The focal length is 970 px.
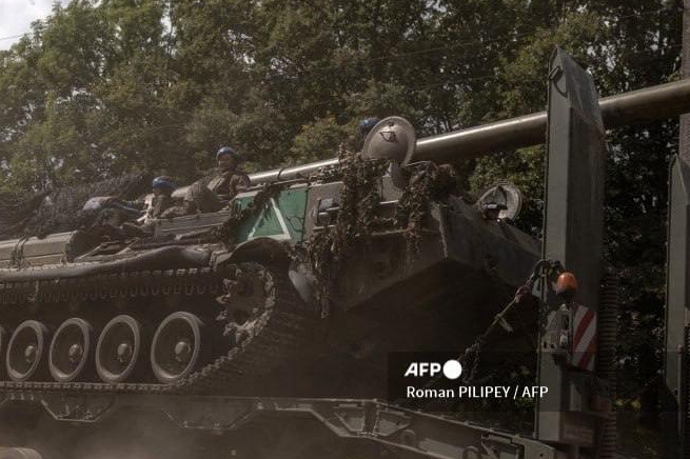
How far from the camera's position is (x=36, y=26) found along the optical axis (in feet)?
125

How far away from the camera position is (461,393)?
8791 mm

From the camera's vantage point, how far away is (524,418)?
33.1 ft

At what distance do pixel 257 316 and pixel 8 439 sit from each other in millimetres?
4671

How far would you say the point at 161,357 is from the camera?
31.0 feet

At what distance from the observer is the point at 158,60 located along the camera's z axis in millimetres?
29913

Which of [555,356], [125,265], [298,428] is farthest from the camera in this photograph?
[125,265]

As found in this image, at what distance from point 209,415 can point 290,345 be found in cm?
97

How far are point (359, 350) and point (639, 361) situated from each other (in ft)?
32.7

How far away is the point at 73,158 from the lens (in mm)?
30595

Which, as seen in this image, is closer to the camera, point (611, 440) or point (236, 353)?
point (611, 440)

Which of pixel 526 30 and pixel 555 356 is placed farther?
pixel 526 30

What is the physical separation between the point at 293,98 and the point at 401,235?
55.2 ft

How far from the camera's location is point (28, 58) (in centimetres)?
3755

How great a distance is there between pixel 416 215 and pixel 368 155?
3.28 ft

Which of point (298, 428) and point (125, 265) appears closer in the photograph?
point (298, 428)

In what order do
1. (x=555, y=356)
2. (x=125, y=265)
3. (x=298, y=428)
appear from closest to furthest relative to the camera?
(x=555, y=356)
(x=298, y=428)
(x=125, y=265)

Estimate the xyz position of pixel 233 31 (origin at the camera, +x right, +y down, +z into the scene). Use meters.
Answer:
(-3.01, -5.35, 26.35)

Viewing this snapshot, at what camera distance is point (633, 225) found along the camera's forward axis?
18.2 metres

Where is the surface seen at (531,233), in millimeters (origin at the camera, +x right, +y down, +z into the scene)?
(3294, 65, 17199)

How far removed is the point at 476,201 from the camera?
9550 millimetres

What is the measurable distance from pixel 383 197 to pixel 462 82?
49.2 ft

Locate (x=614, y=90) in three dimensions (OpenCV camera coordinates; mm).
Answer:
(5235, -2709, 18938)
